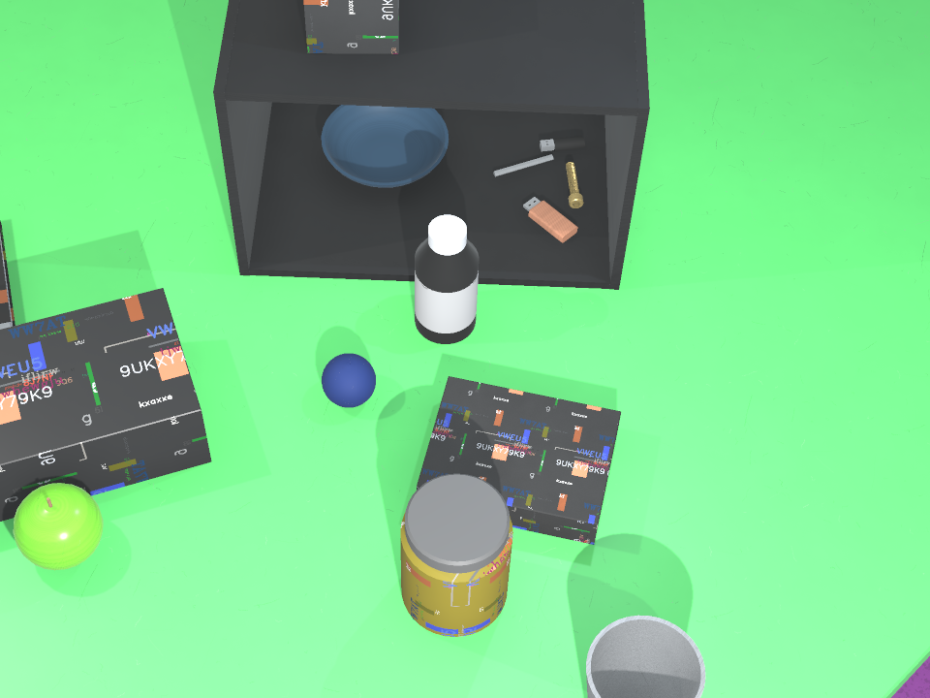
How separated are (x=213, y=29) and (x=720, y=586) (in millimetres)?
722

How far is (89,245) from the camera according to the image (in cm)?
133.7

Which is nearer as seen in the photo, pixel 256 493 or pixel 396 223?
pixel 256 493

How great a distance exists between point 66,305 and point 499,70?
1.361 feet

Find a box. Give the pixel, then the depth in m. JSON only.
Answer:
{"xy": [527, 454], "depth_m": 1.189}

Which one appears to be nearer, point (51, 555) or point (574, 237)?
point (51, 555)

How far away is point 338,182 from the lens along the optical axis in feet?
4.510

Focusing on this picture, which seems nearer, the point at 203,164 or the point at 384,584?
the point at 384,584

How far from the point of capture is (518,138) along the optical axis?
1.411 m

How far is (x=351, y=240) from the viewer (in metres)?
1.337

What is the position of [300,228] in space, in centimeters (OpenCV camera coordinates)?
(-14.0, -10.3, 134.3)

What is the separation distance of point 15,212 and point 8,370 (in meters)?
0.233

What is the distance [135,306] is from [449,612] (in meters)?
0.343

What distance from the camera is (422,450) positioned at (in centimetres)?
122.6

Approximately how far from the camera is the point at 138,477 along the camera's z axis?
47.08 inches

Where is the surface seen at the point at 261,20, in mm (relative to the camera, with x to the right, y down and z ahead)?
(-155, -249, 1194)

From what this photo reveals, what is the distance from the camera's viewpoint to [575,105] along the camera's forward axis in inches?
45.28

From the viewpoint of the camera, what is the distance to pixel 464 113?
1427 mm
